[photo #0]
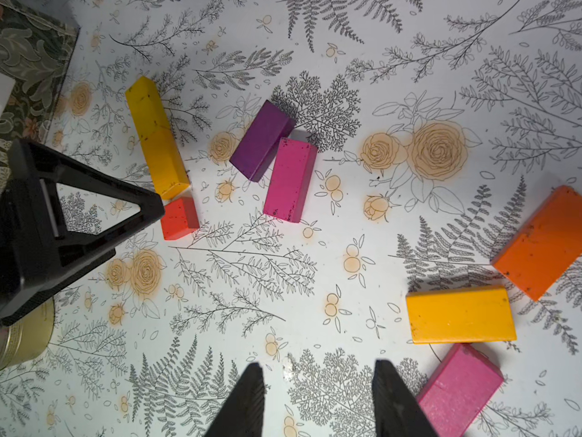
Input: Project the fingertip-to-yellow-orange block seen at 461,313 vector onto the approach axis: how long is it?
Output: 8.4 centimeters ahead.
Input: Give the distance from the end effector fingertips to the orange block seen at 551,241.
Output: Close to 16.6 centimeters.
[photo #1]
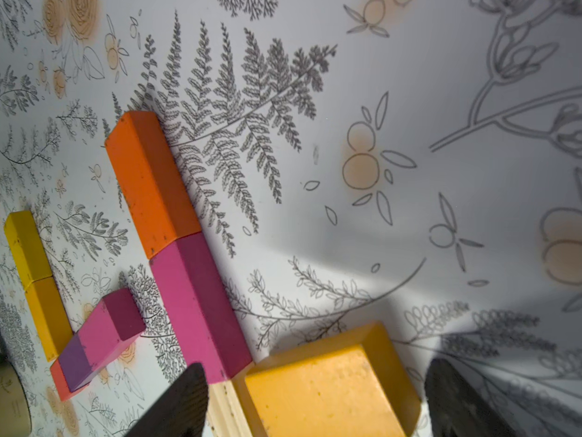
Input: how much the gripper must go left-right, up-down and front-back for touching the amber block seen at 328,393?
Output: 0.4 centimeters right, 1.0 centimeters down and 0.2 centimeters forward to get there.
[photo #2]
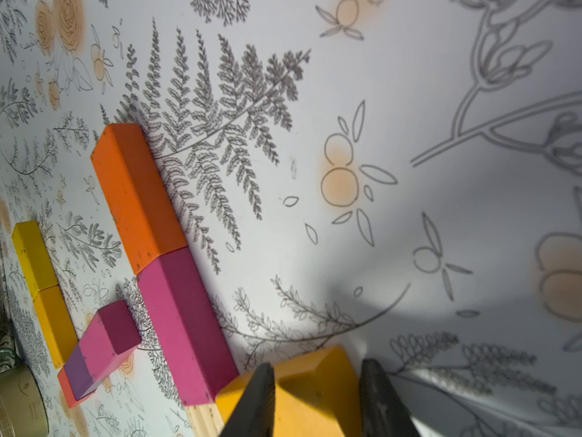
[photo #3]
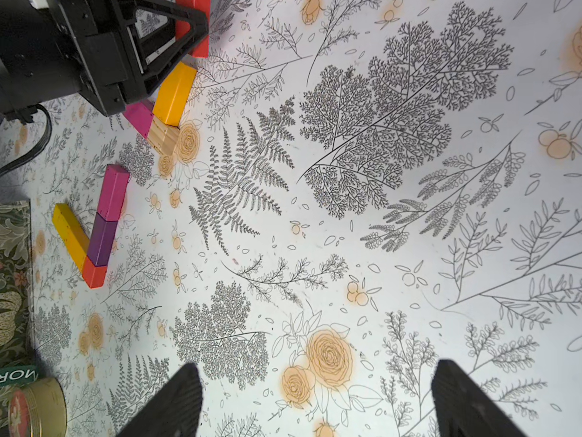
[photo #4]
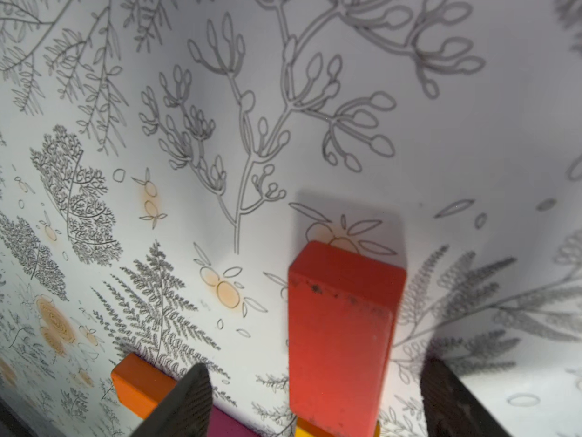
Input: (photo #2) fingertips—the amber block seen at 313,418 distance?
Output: roughly 1.1 centimeters
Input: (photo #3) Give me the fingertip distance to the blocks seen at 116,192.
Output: I'd put it at 38.1 centimeters.
